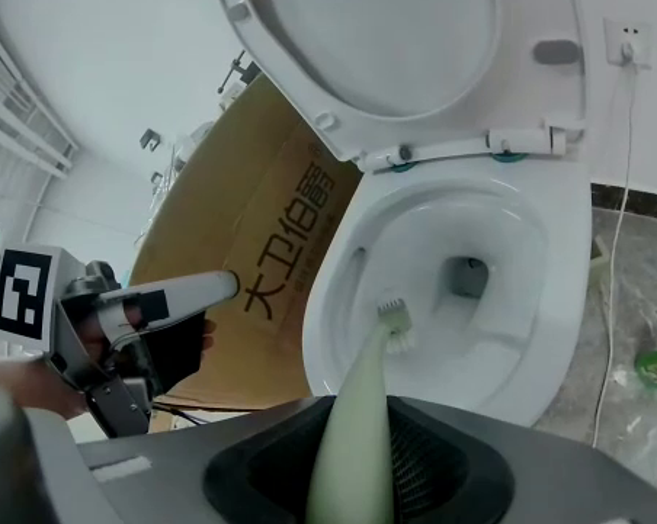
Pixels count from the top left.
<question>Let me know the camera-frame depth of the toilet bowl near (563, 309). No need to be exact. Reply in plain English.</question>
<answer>From where the picture was taken, the toilet bowl near (563, 309) is about 0.12 metres away.</answer>
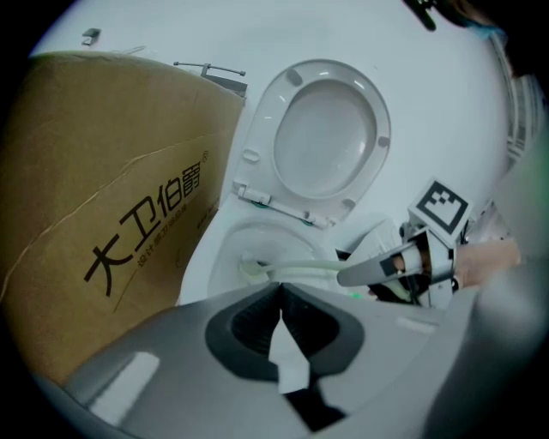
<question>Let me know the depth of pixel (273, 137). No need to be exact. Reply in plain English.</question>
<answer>From where the picture was taken, pixel (273, 137) is about 0.26 metres away.</answer>
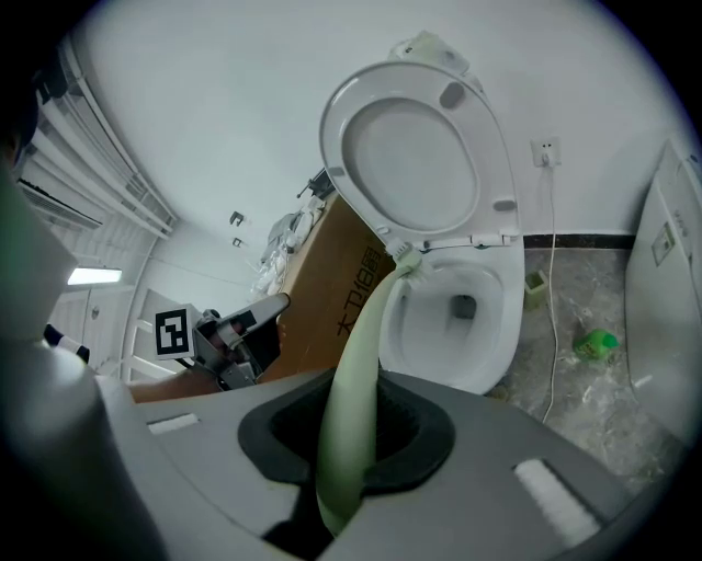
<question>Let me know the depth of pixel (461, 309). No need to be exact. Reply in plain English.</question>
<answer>From where the picture was taken, pixel (461, 309) is about 0.54 metres away.</answer>
